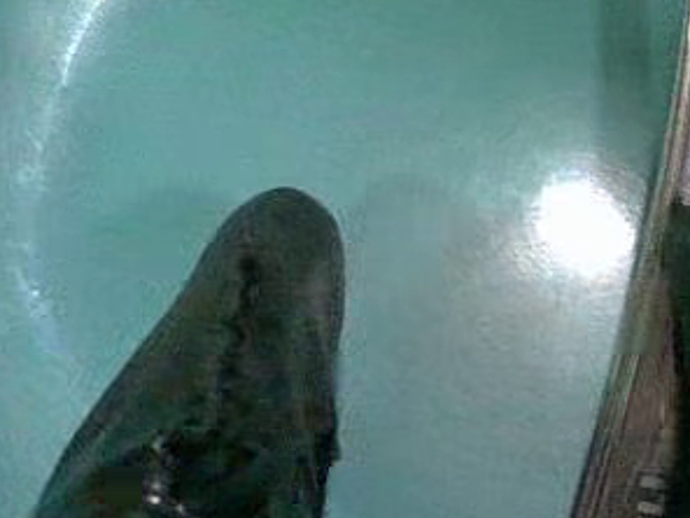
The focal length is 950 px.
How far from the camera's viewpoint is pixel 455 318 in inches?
4.22

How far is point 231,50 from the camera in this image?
4.90 inches

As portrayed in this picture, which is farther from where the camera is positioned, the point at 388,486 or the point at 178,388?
the point at 388,486

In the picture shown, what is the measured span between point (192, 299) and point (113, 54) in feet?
0.176

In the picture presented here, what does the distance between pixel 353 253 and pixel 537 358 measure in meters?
0.025

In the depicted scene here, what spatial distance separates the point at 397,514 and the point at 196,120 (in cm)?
5.5

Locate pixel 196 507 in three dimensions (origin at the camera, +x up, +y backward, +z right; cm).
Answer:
(-1.7, -6.7, -1.0)

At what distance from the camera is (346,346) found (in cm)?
10.8

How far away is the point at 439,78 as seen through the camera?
0.117m

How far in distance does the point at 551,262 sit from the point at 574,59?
0.087 feet

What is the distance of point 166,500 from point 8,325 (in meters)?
0.057

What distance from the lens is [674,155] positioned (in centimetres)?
10.6

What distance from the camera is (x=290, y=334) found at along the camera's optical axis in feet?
0.284

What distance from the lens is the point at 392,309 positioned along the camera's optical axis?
109 millimetres

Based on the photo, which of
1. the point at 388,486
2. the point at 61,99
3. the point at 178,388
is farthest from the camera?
the point at 61,99

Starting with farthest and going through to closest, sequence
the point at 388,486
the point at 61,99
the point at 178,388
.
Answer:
the point at 61,99
the point at 388,486
the point at 178,388

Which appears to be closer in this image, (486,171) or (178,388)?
(178,388)

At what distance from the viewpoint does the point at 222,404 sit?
70 millimetres

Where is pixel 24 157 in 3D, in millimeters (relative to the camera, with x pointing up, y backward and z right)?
(13, -122, -40)

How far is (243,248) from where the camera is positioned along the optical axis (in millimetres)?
93

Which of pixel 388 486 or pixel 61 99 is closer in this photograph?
pixel 388 486

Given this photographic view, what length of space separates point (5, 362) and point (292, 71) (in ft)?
0.159

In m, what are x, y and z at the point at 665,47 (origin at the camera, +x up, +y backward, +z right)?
(0.026, -0.111, 0.039)
